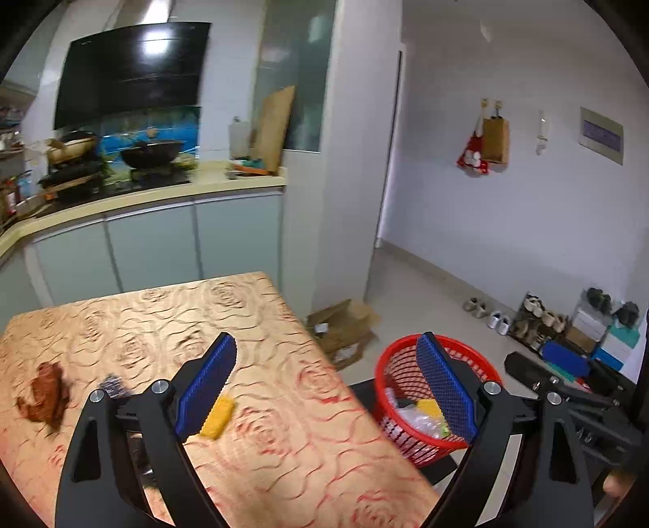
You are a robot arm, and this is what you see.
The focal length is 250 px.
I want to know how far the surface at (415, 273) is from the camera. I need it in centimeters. 208.4 centimeters.
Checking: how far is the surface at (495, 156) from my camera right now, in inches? 50.8 inches.
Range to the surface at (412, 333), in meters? 1.392 meters.
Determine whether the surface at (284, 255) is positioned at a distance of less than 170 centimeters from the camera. Yes.
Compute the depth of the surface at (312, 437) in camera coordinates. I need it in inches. 8.4 inches.
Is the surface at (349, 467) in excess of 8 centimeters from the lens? Yes.
